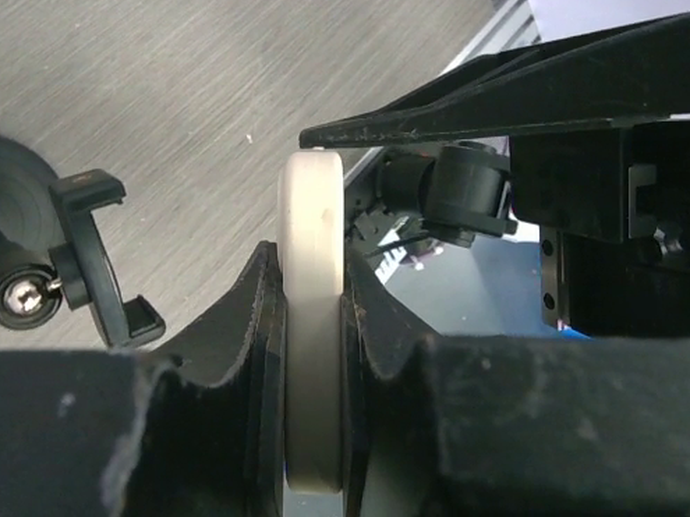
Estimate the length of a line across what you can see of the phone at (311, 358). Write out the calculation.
True size ≈ 6.7 cm
Edge pixels: (311, 152), (311, 492)
Apparent size = 492 − 152 = 340 px
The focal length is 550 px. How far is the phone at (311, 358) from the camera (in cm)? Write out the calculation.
Depth = focal length × true size ÷ apparent size = 550 × 6.7 ÷ 340 = 10.8 cm
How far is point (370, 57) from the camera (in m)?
0.538
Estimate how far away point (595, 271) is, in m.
0.181
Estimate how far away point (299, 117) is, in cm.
49.4
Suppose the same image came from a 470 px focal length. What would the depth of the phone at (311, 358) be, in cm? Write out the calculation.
Depth = focal length × true size ÷ apparent size = 470 × 6.7 ÷ 340 = 9.3 cm
